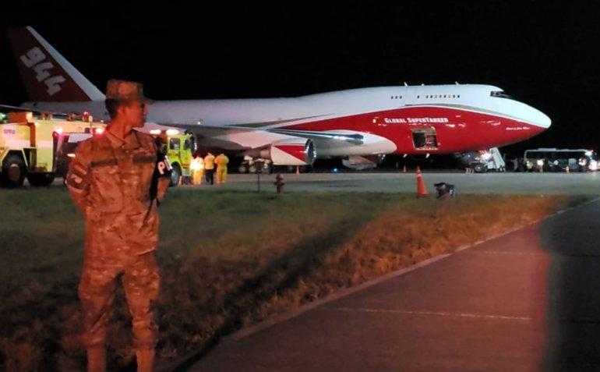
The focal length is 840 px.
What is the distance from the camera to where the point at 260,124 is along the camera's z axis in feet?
133

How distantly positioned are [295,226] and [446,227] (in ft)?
8.13

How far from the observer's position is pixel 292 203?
18047 mm

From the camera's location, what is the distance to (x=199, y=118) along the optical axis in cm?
4269

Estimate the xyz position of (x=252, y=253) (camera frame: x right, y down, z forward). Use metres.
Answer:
(-0.63, 0.88, 11.04)

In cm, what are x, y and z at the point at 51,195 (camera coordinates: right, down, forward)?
(-551, 21, 1866)

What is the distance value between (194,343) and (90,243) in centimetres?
167

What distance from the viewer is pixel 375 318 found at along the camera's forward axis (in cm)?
675

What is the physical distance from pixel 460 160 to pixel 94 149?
44.6 m

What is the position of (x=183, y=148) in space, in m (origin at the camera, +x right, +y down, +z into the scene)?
(-3.75, -1.20, 27.03)

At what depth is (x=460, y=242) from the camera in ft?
39.0

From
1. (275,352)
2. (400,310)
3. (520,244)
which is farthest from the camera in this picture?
(520,244)

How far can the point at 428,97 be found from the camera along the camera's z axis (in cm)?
3656

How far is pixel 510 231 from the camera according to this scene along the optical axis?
513 inches

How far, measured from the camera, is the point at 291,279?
9117mm

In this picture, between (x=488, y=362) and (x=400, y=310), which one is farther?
(x=400, y=310)

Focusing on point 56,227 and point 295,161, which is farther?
point 295,161

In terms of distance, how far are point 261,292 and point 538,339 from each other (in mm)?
3191

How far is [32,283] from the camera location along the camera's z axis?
28.9ft

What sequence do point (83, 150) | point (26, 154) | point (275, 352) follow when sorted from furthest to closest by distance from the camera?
point (26, 154), point (275, 352), point (83, 150)

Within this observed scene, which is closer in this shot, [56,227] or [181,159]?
[56,227]

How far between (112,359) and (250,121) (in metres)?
35.3

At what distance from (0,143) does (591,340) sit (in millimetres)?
18618
